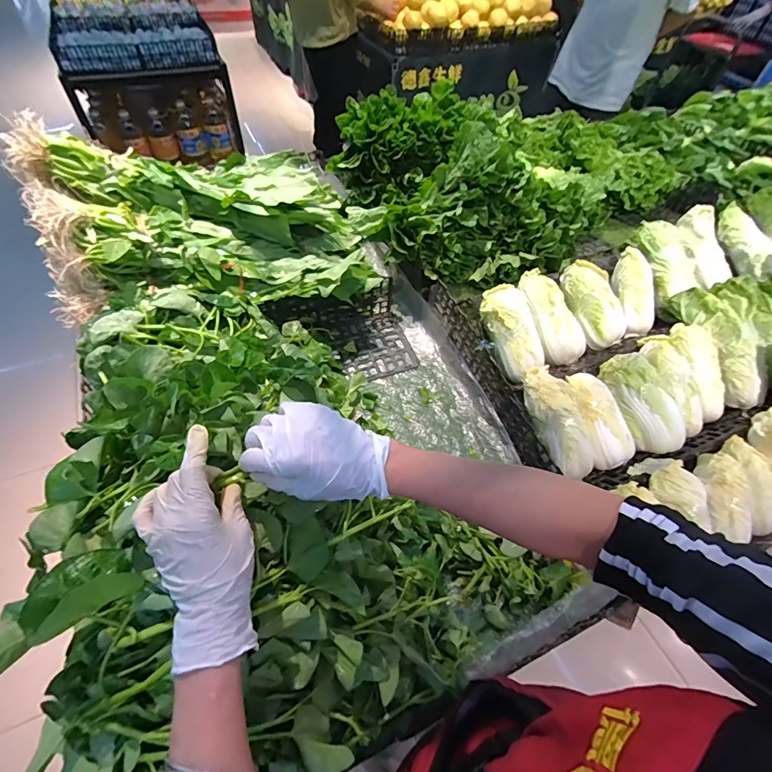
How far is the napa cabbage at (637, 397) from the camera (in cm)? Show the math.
Opposite edges: (618, 354), (671, 452)
True size ≈ 20.1 cm
Apparent size = √((671 − 618)² + (452 − 354)²) = 111 px
Focal length ≈ 410 px
Distance from the camera = focal length × true size / apparent size = 410 × 20.1 / 111 = 74.2 cm
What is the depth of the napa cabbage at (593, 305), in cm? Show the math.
Opposite edges: (576, 261), (612, 346)
True size ≈ 19.8 cm
Apparent size = √((612 − 576)² + (346 − 261)²) = 92 px
Distance from the camera = focal length × true size / apparent size = 410 × 19.8 / 92 = 88.2 cm
